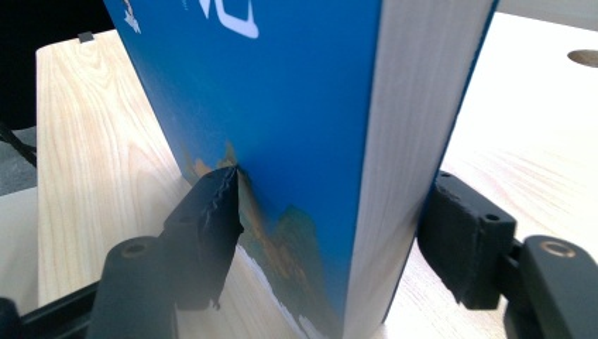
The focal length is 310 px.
1. Tell me the distance between the camera and the spot at pixel (447, 71). In centimetres, please. Return JSON.
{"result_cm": 5.3}
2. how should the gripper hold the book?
firmly, by both covers, keeping it closed
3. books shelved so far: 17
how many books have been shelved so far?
17 books have been shelved so far.
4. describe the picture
a black gripper is around a thick blue book standing upright on a pale wood-grain surface.
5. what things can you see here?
a thick blue book, black gripper fingers and pale wood-grain tabletops.
6. what is the distance from camera to the spot at pixel (90, 177) minus the distance to the spot at pixel (191, 218)
In centimetres, please. Return JSON.
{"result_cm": 16.3}
7. Tell me the distance between the camera and the spot at pixel (473, 235). In centimetres, please. Return JSON.
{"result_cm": 7.0}
8. What is the depth value of the book seen at (282, 141) (centimetres)? Return JSON.
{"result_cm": 6.8}
